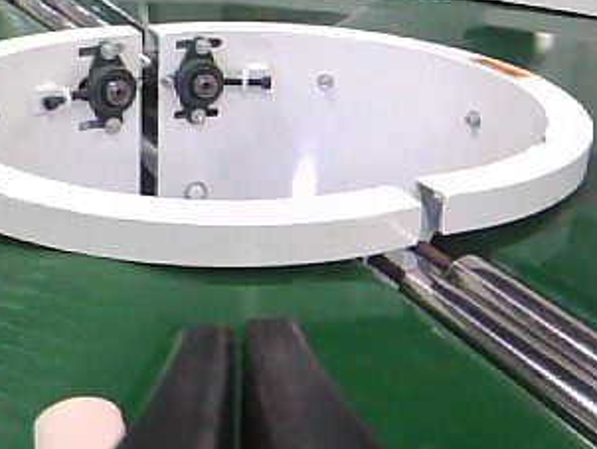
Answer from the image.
Out of the point at (331, 444) and the point at (2, 169), which one is the farther away?
the point at (2, 169)

Taking depth into account, what's the distance between the point at (586, 378) and the point at (291, 68)? Report lengths in inches.
26.7 inches

How far does the point at (204, 226) lie from the point of view of this shot? Report lengths in inches.
25.6 inches

Camera-to-point at (188, 236) range? Report lengths in inches.
25.6 inches

